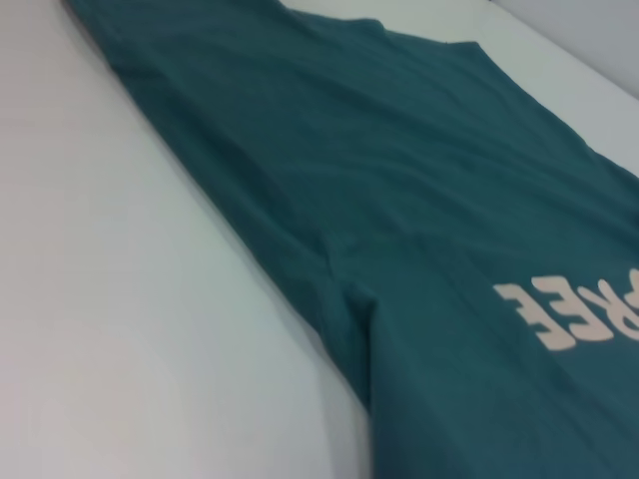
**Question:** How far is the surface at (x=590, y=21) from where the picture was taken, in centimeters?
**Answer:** 101.8 cm.

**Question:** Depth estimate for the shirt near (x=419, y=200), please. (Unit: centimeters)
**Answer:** 43.3 cm.

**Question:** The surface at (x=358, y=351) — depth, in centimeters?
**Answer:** 28.1 cm.

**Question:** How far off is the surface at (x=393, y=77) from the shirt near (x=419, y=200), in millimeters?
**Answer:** 240 mm.

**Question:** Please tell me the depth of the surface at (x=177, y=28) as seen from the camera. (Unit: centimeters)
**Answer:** 52.8 cm.

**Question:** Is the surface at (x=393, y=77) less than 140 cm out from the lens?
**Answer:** Yes.

